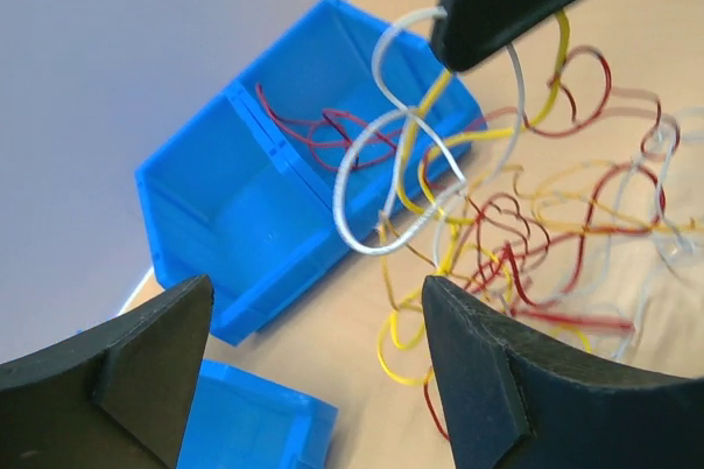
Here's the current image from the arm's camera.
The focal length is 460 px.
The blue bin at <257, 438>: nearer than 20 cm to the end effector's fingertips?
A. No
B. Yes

A.

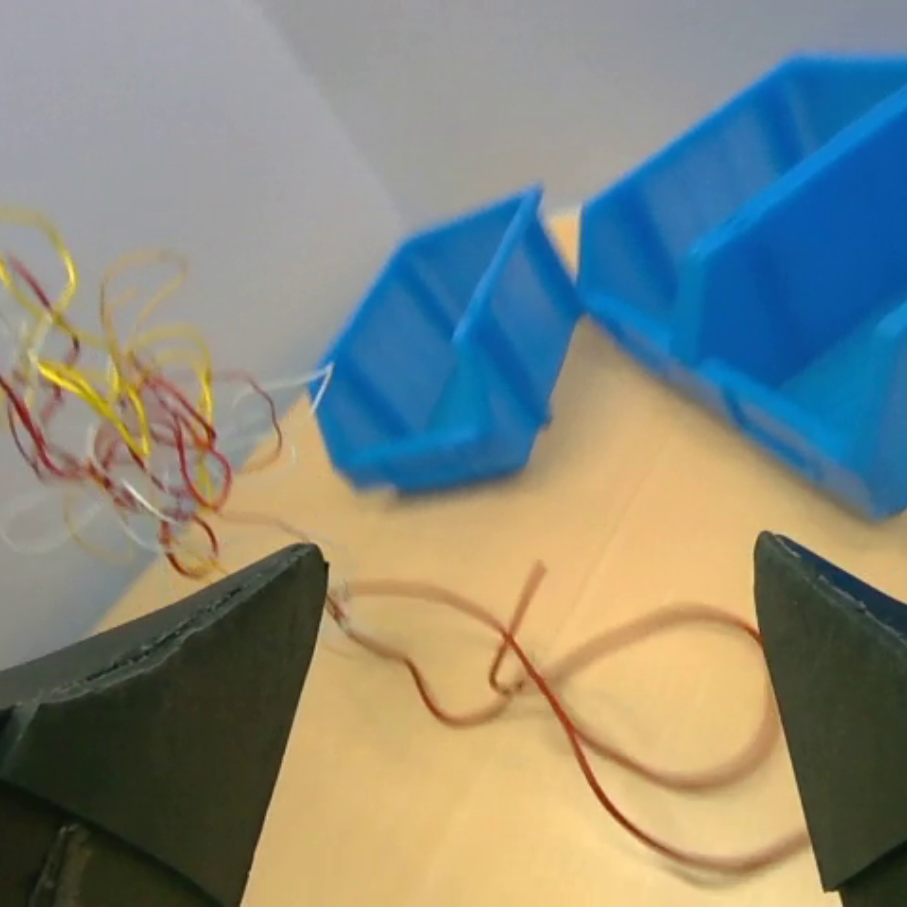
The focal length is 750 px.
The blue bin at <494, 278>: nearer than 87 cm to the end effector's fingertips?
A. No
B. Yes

B.

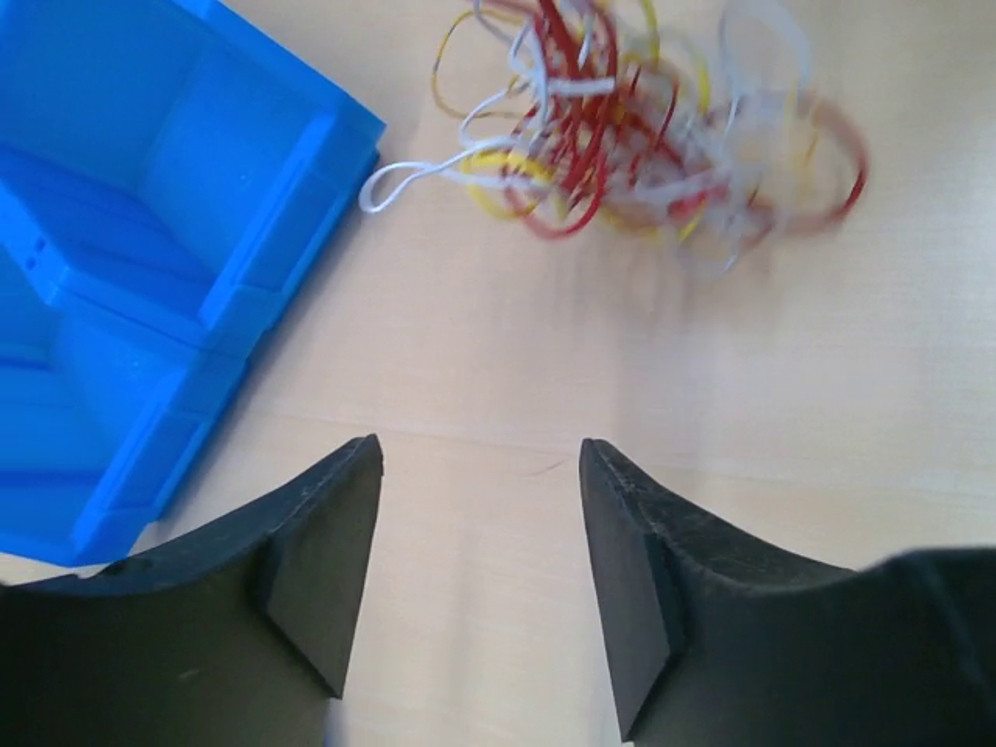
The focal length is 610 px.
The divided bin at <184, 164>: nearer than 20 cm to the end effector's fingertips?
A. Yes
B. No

B.

